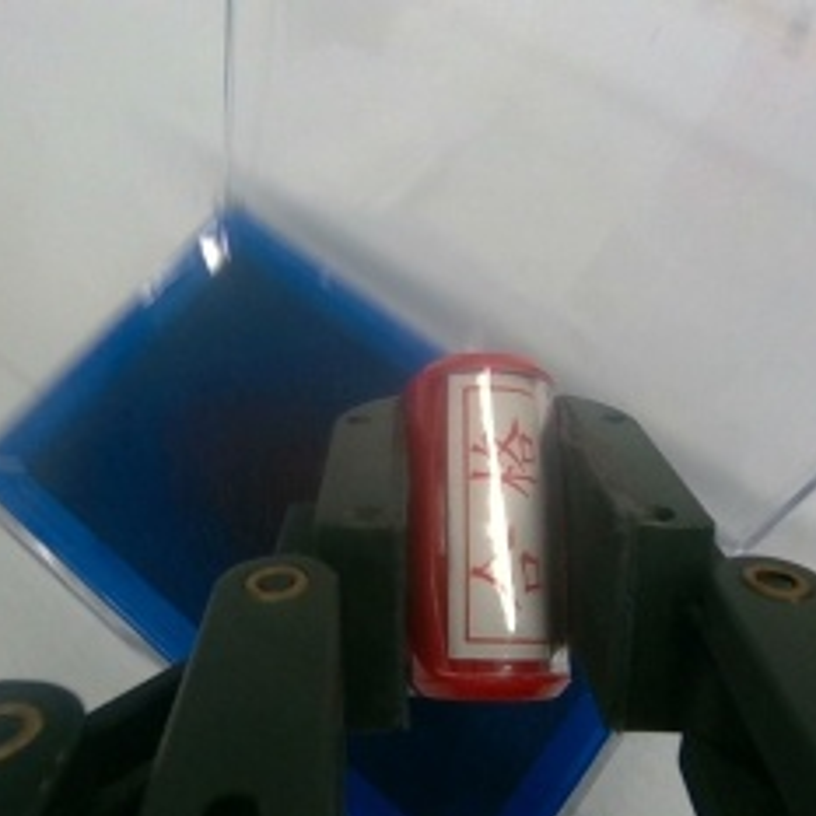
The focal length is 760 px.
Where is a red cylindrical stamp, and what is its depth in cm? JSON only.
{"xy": [478, 400], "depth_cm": 9.3}
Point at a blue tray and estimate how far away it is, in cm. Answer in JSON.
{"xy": [148, 471], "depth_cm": 15.7}
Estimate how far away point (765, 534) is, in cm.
16.2
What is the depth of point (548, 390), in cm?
9.7
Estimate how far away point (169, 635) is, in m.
0.145
